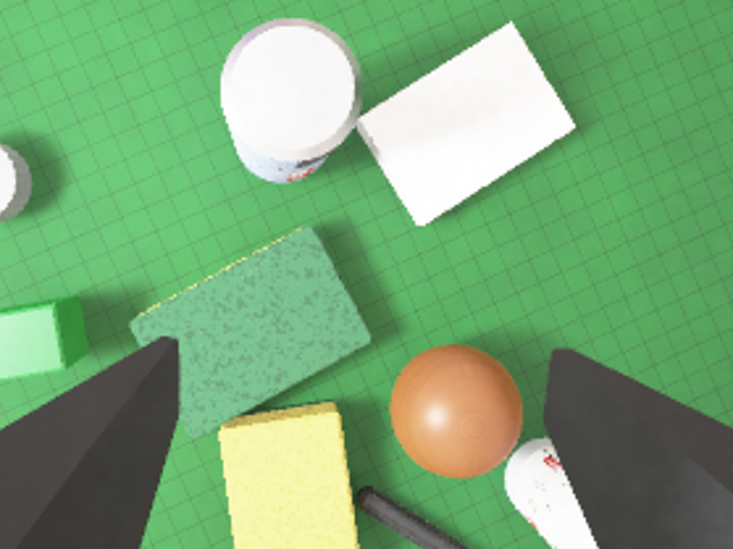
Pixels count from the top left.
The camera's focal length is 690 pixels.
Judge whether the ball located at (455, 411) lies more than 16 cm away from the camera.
yep
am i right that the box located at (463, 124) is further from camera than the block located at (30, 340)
yep
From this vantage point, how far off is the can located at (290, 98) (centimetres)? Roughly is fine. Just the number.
25
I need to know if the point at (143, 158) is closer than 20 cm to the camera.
nope
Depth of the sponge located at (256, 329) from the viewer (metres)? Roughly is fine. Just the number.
0.36
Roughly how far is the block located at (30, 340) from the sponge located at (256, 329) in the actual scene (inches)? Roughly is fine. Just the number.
4
